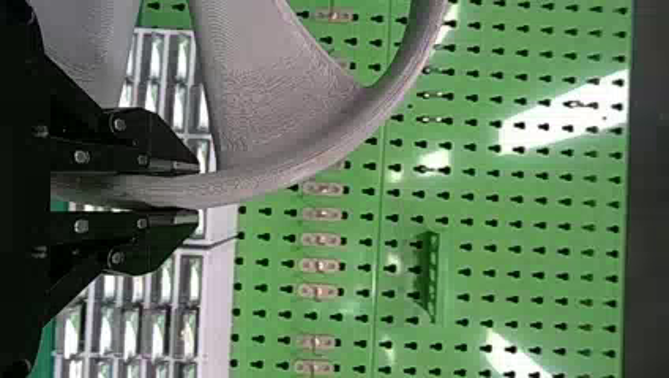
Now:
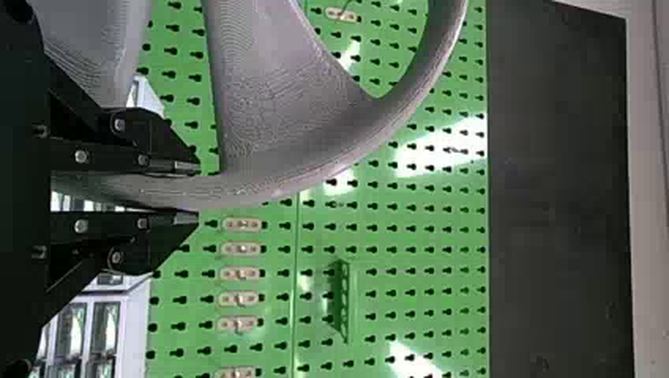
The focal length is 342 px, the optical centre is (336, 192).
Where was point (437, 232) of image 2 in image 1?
[552, 204]
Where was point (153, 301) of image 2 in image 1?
[239, 261]
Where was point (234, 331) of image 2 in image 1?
[313, 298]
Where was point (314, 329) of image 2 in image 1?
[398, 305]
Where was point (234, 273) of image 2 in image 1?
[314, 239]
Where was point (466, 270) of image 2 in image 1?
[590, 252]
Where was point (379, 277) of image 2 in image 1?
[475, 254]
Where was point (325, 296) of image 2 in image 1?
[411, 271]
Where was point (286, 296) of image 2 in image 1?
[368, 267]
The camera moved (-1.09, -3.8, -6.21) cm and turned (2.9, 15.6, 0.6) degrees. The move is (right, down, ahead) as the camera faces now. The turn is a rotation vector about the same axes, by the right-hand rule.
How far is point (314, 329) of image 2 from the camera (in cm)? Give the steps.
In image 1: (398, 305)
Lens distortion: small
With the camera's turn undone = (398, 305) rotated by (-2.9, -15.6, -0.6) degrees = (306, 323)
Shift in x = 306 - 314 = -8 px, too small to triangulate
Estimated depth ≈ 71.8 cm
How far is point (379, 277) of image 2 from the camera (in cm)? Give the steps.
In image 1: (475, 254)
Lens distortion: small
With the camera's turn undone = (475, 254) rotated by (-2.9, -15.6, -0.6) degrees = (377, 266)
Shift in y = 266 - 277 = -11 px
Pixels from centre = 266 - 192 = 74 px
Depth = (focal length × move down - pixels from centre × move ahead) / shift = (342 × (-3.8) - 74 × (-6.21)) / (-11) = (-1299.6 - (-459.54)) / (-11) = -840.06 / (-11) = 76.4 cm
